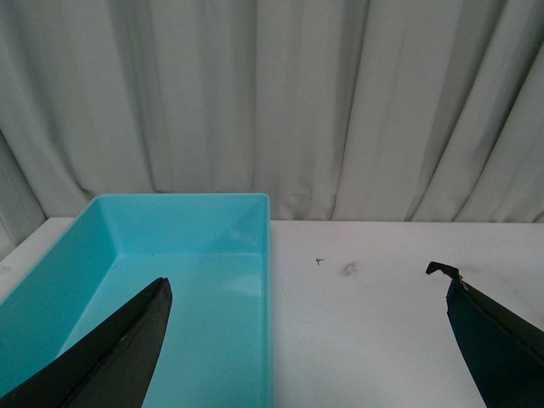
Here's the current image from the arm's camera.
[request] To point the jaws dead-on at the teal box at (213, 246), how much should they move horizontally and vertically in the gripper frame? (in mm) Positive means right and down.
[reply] -96, 238
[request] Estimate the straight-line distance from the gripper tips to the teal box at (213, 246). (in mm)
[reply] 426
